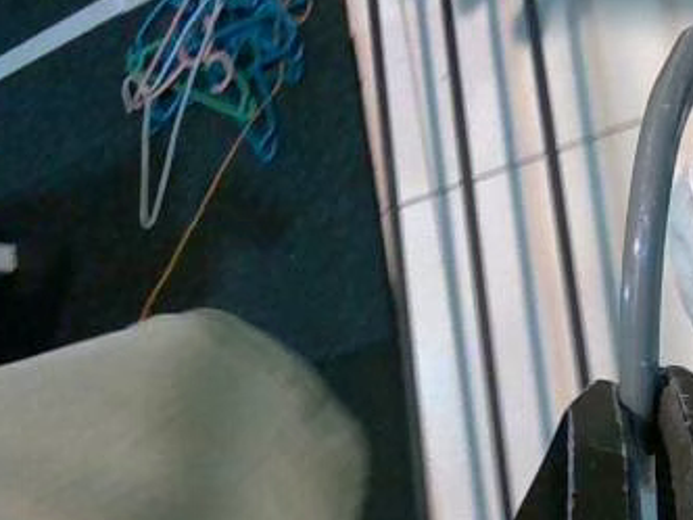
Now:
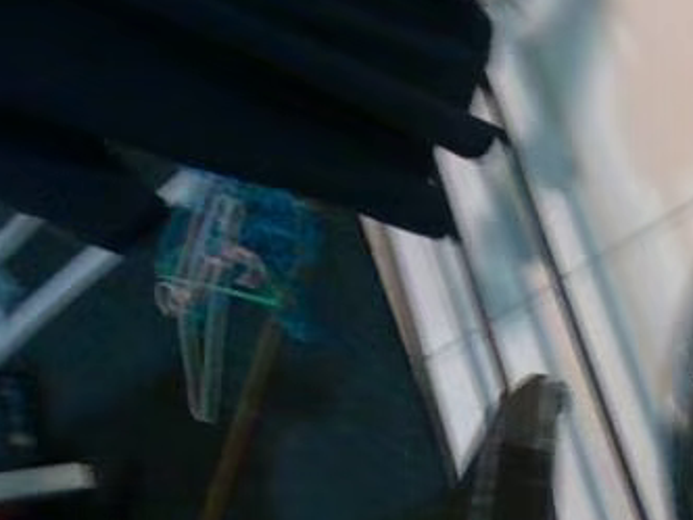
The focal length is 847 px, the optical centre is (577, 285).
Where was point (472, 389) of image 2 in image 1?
[439, 250]
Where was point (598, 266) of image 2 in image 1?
[591, 147]
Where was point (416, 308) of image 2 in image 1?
[396, 152]
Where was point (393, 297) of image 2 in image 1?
[374, 137]
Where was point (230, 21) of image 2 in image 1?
out of view
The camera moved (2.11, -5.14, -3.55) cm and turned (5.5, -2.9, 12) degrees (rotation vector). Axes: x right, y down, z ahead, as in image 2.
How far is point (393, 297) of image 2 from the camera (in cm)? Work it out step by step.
Same point in image 1: (374, 137)
Lens distortion: small
With the camera's turn undone = (374, 137) rotated by (-5.5, 2.9, -12) degrees = (403, 260)
Disparity in y = 260 - 297 = -37 px
Pixels from centre = 260 - 285 = -25 px
Depth = (focal length * move down - pixels from centre * move ahead) / disparity = (847 * (-5.14) - (-25) * (-3.55)) / (-37) = (-4353.58 - 88.75) / (-37) = -4442.33 / (-37) = 120.1 cm
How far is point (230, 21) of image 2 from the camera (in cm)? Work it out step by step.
Same point in image 1: out of view, so can't triangulate
Depth ≈ 66.5 cm
